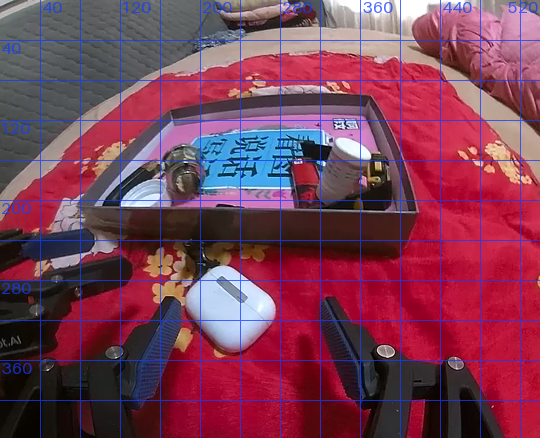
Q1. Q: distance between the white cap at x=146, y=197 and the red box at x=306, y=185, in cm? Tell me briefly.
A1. Just about 15.8 cm.

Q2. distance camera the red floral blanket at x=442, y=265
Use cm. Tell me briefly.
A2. The camera is 14.6 cm from the red floral blanket at x=442, y=265.

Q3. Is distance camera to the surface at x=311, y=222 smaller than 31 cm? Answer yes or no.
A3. Yes

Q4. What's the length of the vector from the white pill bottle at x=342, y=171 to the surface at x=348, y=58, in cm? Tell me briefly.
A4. I'd say 55.9 cm.

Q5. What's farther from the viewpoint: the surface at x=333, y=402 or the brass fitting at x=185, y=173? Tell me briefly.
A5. The brass fitting at x=185, y=173.

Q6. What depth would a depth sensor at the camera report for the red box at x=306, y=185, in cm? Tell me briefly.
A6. Around 20.2 cm.

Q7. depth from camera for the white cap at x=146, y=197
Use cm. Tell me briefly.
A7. It's 23.5 cm away.

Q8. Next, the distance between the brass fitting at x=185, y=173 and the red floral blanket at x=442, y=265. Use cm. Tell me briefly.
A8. About 21.9 cm apart.

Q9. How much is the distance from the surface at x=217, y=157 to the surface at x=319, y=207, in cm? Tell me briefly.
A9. Straight line: 14.5 cm.

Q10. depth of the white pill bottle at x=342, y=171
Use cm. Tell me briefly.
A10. Estimated at 16.3 cm.

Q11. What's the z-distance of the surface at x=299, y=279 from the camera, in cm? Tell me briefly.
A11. About 16.5 cm from the camera.

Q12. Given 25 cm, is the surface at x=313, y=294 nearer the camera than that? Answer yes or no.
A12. Yes

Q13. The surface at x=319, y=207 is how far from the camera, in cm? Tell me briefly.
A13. Looks like 18.3 cm.

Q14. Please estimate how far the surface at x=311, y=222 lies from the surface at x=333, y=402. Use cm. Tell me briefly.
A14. That's roughly 10.8 cm.

